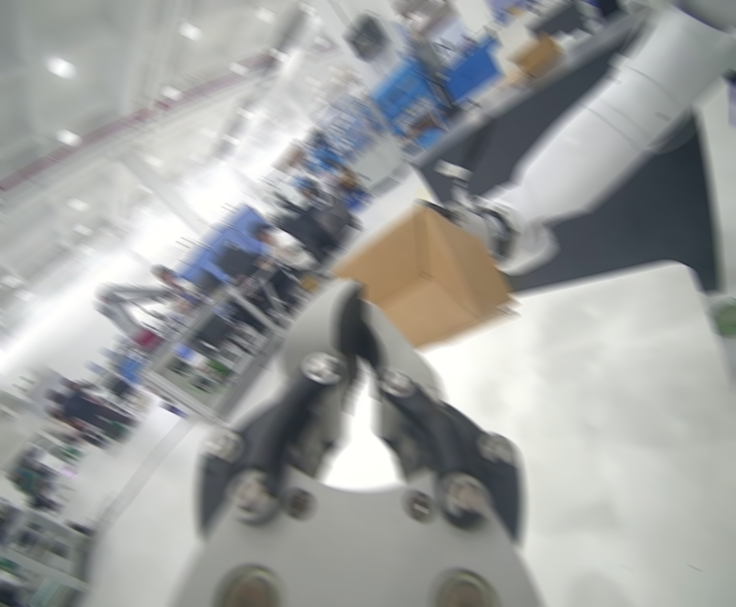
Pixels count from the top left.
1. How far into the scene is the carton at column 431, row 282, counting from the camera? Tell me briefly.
Its depth is about 0.17 metres.
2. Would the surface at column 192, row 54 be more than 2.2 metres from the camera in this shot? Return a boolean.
true
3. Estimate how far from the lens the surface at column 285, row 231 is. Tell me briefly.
It's 3.63 metres away.
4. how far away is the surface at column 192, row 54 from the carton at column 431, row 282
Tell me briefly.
Somewhere around 7.10 metres.
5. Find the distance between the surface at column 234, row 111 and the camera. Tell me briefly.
That's 5.91 metres.
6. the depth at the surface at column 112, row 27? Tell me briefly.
3.43 metres, roughly.
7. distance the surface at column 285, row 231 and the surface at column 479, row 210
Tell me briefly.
Looks like 3.62 metres.
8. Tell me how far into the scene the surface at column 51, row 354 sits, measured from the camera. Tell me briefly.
Close to 4.94 metres.
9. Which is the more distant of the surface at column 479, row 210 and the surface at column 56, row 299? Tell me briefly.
The surface at column 56, row 299 is more distant.
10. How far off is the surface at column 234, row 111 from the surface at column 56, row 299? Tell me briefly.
Somewhere around 5.37 metres.
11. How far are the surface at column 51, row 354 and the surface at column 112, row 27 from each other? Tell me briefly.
It comes to 5.79 metres.
